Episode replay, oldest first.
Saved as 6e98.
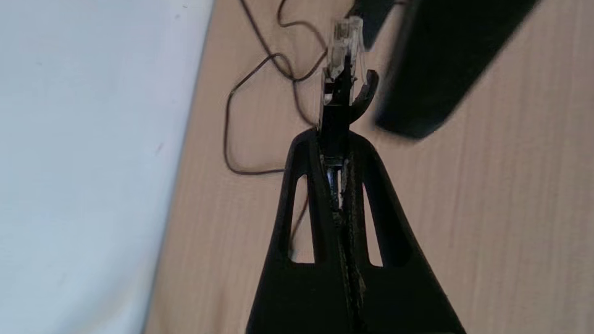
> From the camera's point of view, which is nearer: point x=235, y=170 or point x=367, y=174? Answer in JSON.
{"answer": "point x=367, y=174"}
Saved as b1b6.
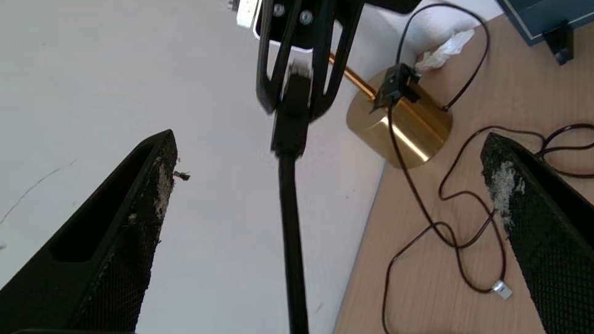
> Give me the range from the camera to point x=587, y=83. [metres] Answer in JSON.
{"answer_m": 0.451}
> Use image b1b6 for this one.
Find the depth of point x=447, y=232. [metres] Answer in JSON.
{"answer_m": 0.479}
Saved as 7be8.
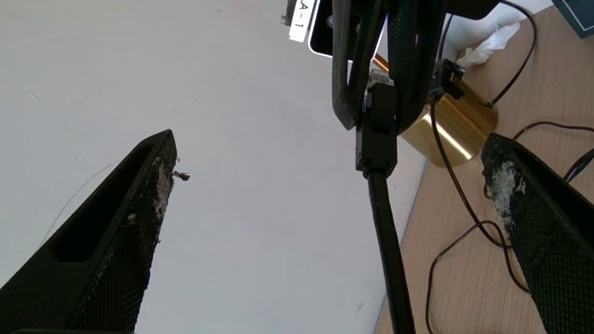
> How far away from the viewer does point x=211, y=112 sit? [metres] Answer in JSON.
{"answer_m": 0.476}
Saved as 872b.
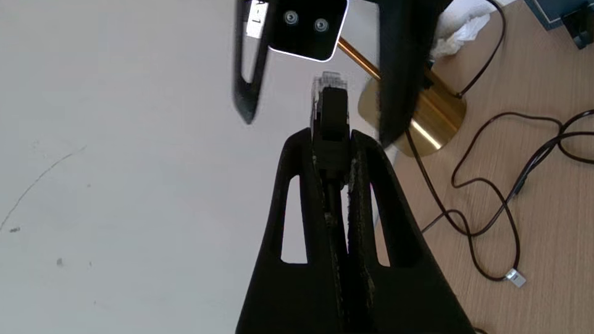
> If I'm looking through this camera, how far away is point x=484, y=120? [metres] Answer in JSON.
{"answer_m": 0.534}
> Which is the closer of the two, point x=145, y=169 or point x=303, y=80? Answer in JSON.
{"answer": "point x=145, y=169"}
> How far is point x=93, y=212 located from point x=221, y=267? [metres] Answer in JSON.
{"answer_m": 0.143}
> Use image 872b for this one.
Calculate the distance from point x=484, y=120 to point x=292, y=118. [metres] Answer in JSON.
{"answer_m": 0.254}
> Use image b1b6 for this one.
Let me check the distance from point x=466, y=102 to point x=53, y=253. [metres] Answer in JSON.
{"answer_m": 0.594}
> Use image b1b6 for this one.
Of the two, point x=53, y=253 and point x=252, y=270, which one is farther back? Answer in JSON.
{"answer": "point x=252, y=270"}
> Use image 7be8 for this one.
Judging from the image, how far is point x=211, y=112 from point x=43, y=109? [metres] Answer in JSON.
{"answer_m": 0.169}
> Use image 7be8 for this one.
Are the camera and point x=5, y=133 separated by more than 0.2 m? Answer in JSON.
{"answer": true}
